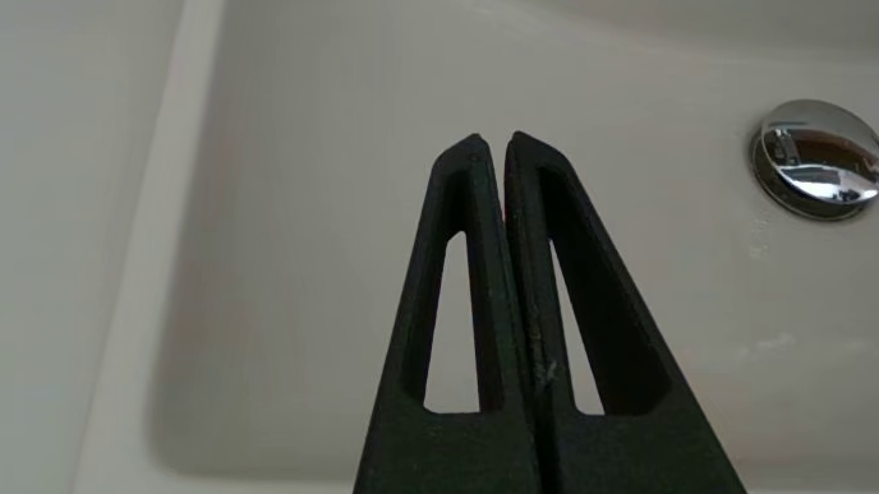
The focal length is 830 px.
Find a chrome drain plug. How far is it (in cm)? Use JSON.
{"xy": [820, 160], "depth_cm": 42.9}
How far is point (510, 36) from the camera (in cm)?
46.6
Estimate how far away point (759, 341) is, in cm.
38.3
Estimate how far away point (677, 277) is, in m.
0.398
